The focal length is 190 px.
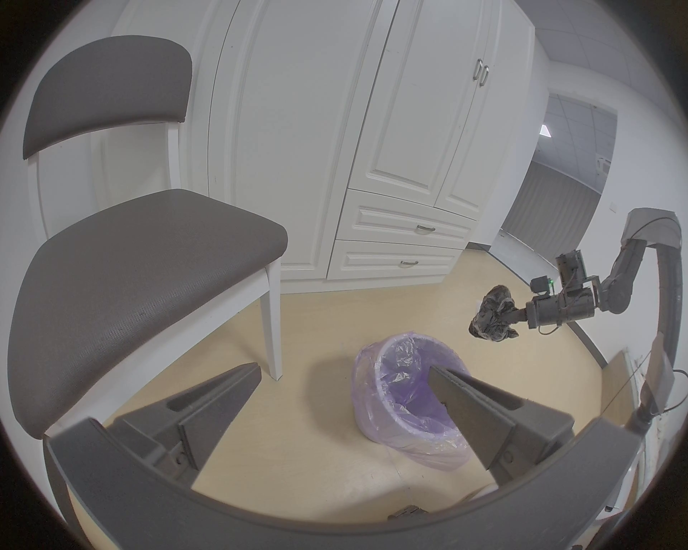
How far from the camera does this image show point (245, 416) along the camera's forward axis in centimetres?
36.4

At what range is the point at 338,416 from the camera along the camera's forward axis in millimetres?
423

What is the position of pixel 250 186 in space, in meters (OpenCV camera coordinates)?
(-0.254, -0.245, 0.445)

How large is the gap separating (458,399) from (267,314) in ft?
0.992

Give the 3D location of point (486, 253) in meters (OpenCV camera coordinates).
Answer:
(1.890, -0.296, 2.063)

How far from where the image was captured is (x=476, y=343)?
2.417ft

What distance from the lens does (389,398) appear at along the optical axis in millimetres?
279

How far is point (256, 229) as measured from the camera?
22.0cm

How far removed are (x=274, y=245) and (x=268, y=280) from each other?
0.231 ft

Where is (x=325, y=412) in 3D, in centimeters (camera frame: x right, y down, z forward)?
(-4.7, 36.6, 42.6)

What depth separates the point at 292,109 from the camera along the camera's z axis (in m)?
0.356

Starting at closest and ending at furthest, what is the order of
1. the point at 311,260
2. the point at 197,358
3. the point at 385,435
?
the point at 385,435 → the point at 197,358 → the point at 311,260

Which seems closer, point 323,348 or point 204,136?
point 204,136

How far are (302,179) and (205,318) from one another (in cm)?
45.0

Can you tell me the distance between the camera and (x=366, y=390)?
0.963 ft

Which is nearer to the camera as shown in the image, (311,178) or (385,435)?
(385,435)

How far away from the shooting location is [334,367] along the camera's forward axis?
1.781ft

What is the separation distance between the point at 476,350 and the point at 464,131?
3.043 feet

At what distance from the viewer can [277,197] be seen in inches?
19.38

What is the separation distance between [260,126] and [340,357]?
27.65 inches

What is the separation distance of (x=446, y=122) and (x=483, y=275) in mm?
1408

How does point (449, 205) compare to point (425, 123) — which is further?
point (449, 205)

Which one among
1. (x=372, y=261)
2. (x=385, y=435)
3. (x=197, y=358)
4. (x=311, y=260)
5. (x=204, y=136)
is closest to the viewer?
(x=385, y=435)
